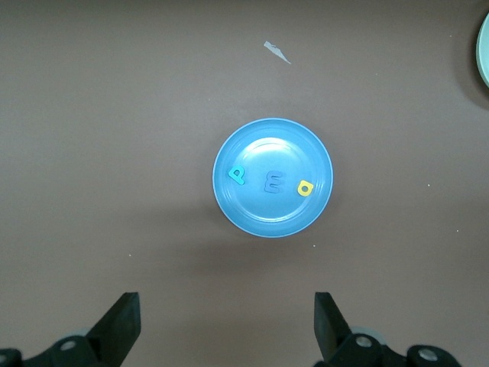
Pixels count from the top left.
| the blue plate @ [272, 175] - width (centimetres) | 19.7 |
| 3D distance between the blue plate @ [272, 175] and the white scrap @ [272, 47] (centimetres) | 21.1 |
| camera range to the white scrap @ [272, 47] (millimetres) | 487 |
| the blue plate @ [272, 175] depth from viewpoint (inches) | 19.8 |
